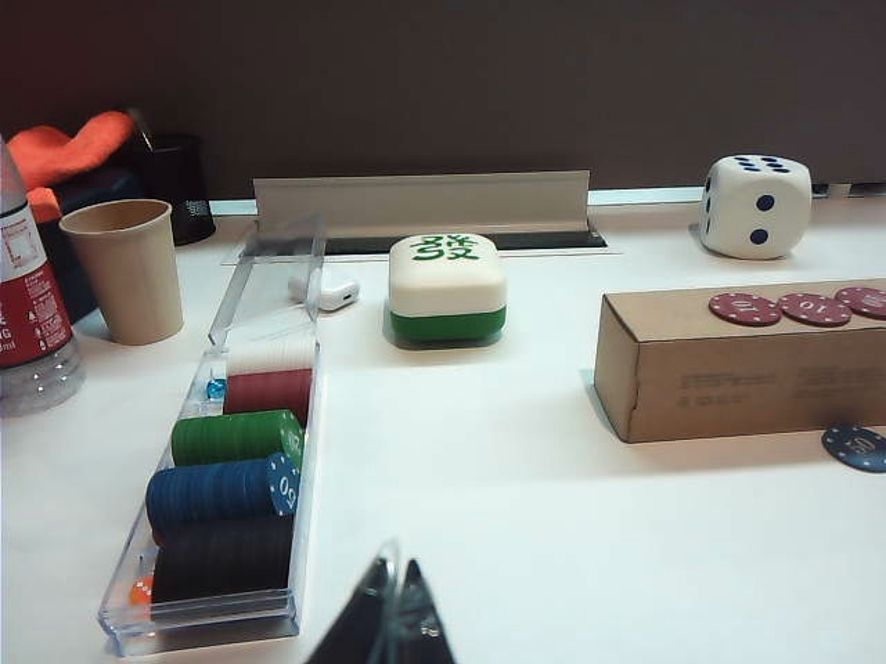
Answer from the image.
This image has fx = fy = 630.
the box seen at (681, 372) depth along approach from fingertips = 9.1in.
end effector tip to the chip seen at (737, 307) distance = 12.9in.
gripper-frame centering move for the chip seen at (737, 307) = 6.7in right, 3.4in down.
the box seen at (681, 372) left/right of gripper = Right.
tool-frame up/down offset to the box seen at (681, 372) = 4.3in down.
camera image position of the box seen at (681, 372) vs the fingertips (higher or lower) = Higher.
